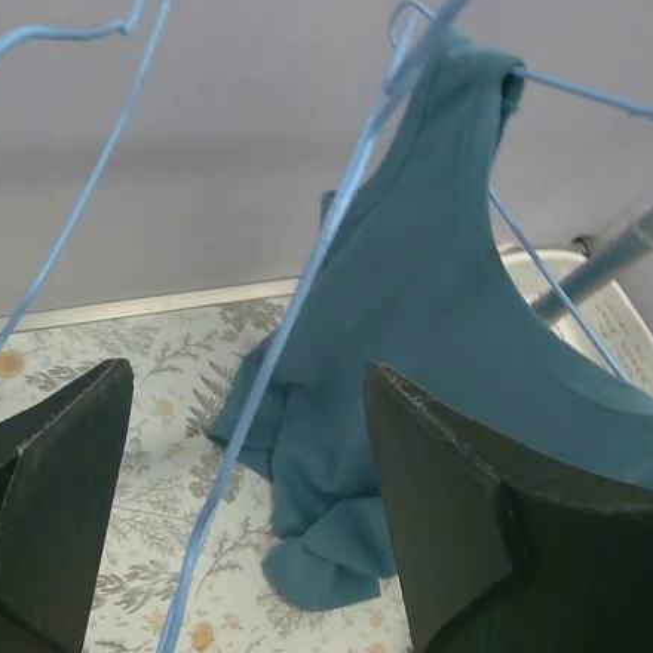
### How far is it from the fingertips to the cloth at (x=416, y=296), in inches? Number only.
11.3

